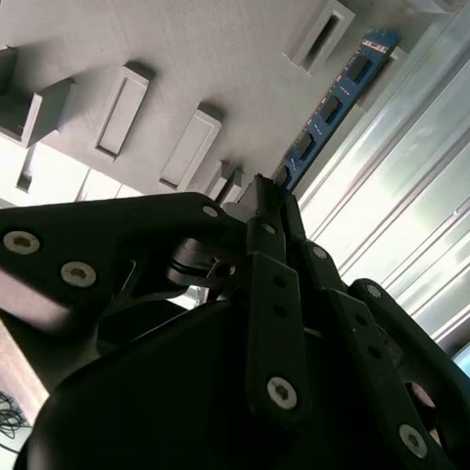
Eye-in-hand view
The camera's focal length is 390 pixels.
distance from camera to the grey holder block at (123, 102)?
About 22.5 cm.
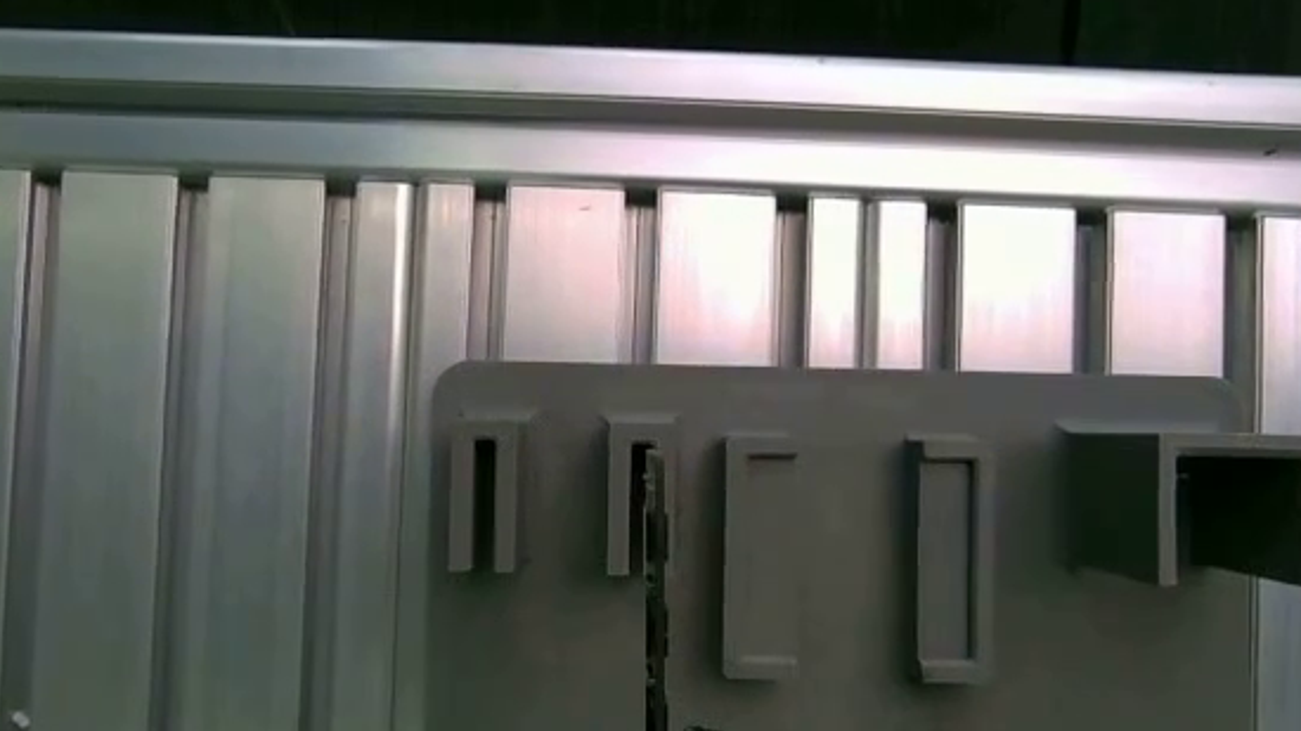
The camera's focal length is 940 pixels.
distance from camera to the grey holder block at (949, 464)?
About 22.8 cm.
